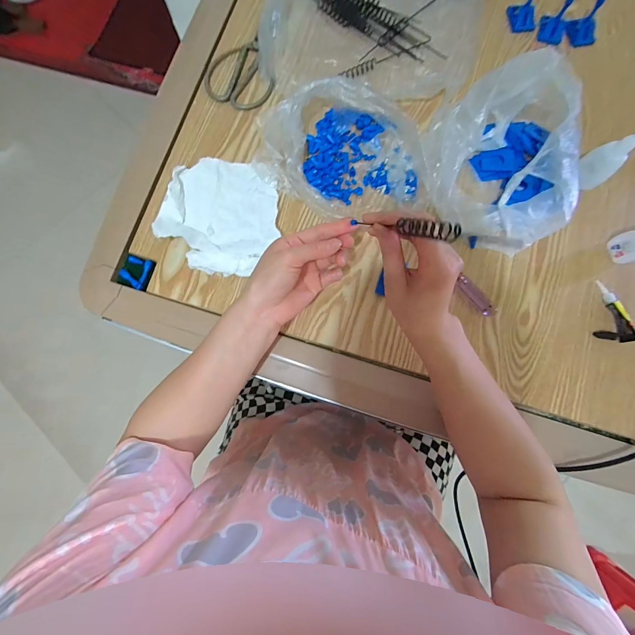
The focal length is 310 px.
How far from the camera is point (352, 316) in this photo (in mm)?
396

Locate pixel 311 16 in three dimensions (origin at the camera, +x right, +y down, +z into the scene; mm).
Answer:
(-9, -456, 477)

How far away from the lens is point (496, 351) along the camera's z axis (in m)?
0.388

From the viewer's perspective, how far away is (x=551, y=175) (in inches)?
13.81

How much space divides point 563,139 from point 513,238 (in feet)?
0.360

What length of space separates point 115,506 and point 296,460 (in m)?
0.230

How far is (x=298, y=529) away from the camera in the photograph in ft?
0.891

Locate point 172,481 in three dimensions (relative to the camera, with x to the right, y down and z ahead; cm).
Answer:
(-13.5, 15.2, 29.2)

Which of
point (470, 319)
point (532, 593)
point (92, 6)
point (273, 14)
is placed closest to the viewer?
point (532, 593)

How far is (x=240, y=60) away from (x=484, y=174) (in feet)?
1.260

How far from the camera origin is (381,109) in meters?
0.368

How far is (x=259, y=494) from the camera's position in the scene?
30.1cm

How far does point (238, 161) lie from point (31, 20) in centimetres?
196.1

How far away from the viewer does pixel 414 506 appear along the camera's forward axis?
388 mm

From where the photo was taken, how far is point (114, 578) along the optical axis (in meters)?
0.192

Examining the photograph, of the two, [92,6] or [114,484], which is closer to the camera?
[114,484]

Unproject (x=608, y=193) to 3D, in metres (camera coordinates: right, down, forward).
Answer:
(0.396, -0.169, 0.430)

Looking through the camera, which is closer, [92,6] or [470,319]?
[470,319]

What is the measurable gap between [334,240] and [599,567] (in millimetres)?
1445

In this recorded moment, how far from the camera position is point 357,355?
1.274ft

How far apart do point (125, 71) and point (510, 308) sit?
6.214ft

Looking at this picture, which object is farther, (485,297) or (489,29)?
(489,29)

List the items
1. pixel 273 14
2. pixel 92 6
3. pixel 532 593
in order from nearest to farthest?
1. pixel 532 593
2. pixel 273 14
3. pixel 92 6
